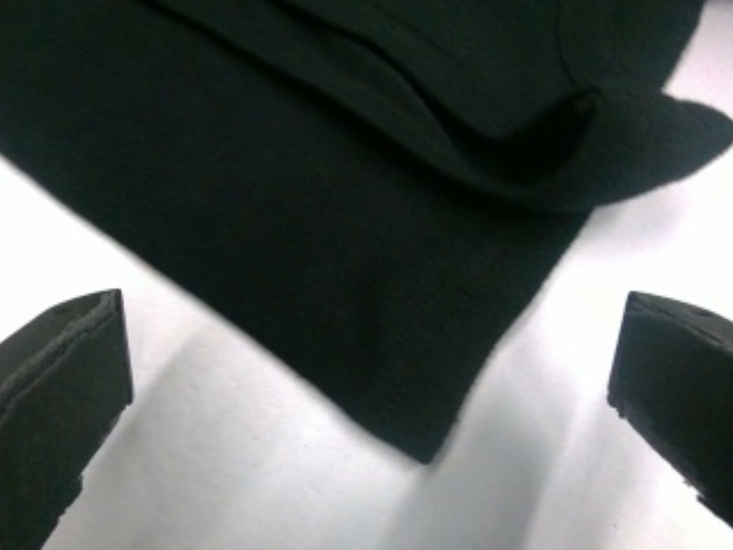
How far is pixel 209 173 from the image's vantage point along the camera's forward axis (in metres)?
0.127

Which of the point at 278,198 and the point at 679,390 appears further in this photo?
the point at 278,198

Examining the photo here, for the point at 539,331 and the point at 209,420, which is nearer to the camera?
the point at 209,420

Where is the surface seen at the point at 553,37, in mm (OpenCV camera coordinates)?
(63, -81, 174)

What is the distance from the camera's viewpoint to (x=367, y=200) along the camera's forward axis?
0.132 m

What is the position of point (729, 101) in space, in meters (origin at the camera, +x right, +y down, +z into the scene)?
(0.126, -0.060, 0.184)

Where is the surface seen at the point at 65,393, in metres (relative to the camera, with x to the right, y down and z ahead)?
(-0.042, 0.016, 0.065)

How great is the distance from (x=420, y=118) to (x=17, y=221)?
0.354 ft

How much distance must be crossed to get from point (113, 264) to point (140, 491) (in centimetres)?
5.1

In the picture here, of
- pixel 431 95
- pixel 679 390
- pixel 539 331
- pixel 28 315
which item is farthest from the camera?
pixel 431 95

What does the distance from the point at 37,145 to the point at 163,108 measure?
0.034 m

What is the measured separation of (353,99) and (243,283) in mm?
63

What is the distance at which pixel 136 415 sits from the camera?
0.322ft

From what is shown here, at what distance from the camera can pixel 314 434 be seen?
10.4cm

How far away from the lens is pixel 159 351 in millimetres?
105

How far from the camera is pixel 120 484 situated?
92mm

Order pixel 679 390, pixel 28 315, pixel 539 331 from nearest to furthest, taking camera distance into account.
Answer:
pixel 679 390 < pixel 28 315 < pixel 539 331

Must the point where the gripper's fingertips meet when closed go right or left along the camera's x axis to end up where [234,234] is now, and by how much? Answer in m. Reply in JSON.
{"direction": "left", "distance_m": 0.033}

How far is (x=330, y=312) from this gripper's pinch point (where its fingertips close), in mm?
9

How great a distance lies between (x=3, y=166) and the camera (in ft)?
0.389

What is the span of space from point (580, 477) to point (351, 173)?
0.297ft

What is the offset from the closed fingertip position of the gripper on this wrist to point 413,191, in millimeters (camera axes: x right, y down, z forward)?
(12, -30, 22)

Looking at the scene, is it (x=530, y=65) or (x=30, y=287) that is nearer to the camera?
(x=30, y=287)

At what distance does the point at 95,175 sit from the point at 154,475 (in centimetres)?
7.6

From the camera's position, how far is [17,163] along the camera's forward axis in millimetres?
119

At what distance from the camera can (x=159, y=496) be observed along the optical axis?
0.092 metres

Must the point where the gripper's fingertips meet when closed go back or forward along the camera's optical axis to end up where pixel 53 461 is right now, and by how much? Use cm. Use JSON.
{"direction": "back", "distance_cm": 5.1}
